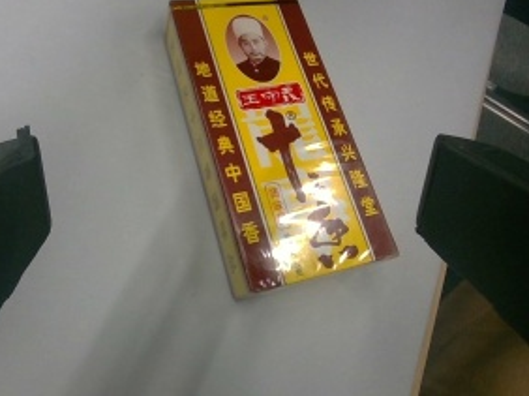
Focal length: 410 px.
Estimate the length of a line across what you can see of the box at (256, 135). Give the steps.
Real size ≈ 6.1 cm
Edge pixels: (196, 152), (342, 112)
Size in the image = sqrt((342 - 196)^2 + (152 - 112)^2) = 151 px
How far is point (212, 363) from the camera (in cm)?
14.1
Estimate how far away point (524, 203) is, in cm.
6.7
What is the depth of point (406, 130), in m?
0.20
